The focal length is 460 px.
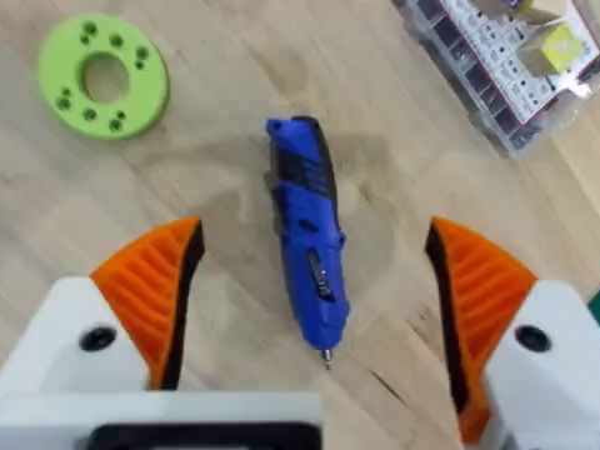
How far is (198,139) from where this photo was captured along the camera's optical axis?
15.09 inches

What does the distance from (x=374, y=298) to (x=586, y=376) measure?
0.336 meters

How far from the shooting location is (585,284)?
0.496 meters

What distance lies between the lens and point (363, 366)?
18.06 inches

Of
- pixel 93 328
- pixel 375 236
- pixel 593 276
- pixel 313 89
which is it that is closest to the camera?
pixel 93 328

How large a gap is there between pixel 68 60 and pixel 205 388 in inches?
11.79

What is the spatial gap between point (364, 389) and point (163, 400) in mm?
395

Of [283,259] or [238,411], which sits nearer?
[238,411]

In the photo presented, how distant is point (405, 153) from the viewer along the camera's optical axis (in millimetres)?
423

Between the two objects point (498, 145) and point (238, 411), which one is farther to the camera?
point (498, 145)

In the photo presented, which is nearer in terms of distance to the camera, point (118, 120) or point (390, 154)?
point (118, 120)

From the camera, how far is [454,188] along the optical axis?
441 millimetres

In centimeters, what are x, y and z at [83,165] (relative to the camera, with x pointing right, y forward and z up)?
(-17.5, 36.9, 4.8)

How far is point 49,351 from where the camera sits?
0.397ft

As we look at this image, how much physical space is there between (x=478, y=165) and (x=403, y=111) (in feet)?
0.311

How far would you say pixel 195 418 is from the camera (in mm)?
99

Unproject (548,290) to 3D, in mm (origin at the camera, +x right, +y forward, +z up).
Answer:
(76, 140, -20)

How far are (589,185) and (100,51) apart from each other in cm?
47.6

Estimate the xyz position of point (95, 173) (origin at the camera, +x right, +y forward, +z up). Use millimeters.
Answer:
(-166, 372, 42)

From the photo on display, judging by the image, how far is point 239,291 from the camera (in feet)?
1.369

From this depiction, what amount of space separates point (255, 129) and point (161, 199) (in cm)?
9.9

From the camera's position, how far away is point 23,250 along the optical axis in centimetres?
37.3

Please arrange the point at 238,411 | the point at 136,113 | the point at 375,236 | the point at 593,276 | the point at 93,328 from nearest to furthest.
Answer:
the point at 238,411 < the point at 93,328 < the point at 136,113 < the point at 375,236 < the point at 593,276
